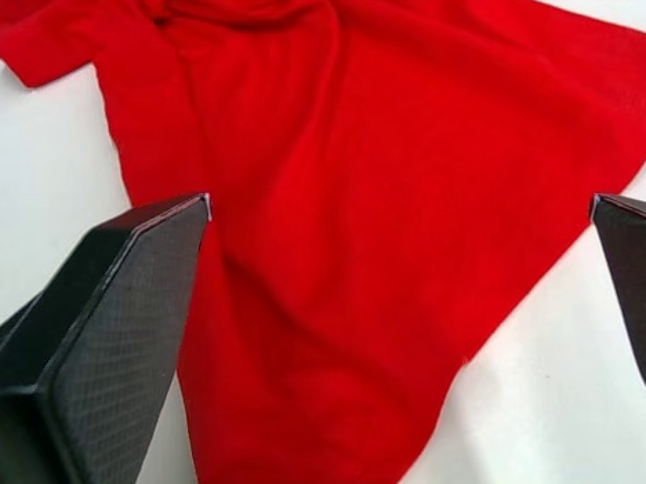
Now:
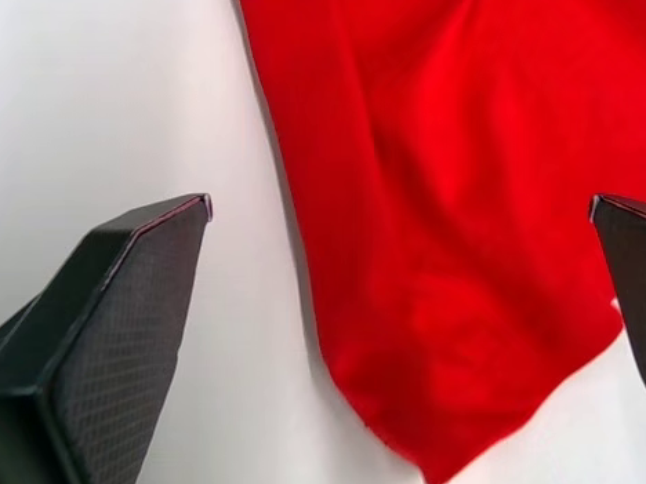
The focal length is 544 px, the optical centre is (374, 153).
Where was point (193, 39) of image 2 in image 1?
hidden
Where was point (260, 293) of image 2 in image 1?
hidden
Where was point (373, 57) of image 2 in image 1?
[234, 196]
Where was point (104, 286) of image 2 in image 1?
on the gripper
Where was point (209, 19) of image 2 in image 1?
[100, 210]
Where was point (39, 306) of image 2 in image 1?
on the gripper
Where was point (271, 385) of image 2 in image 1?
out of view
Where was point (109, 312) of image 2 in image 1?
on the gripper
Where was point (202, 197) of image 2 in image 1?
on the gripper
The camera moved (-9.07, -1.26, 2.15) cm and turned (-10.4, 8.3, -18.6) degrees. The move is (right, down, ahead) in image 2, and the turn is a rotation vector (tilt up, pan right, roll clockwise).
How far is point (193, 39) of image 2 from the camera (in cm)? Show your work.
Match in image 1: hidden, so can't triangulate
Depth by eye ≈ 19.0 cm
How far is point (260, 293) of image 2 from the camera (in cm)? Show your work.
Match in image 1: hidden, so can't triangulate
Depth by eye ≈ 14.7 cm
